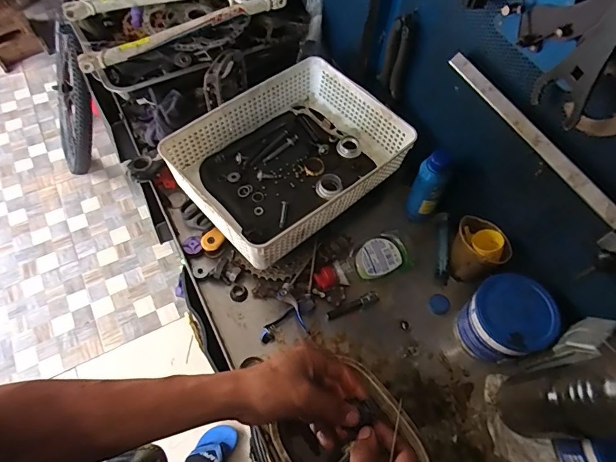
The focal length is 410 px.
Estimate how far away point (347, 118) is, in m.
0.620
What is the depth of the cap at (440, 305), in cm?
63.2
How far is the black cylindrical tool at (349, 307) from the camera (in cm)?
62.5
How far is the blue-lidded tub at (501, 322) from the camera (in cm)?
57.4
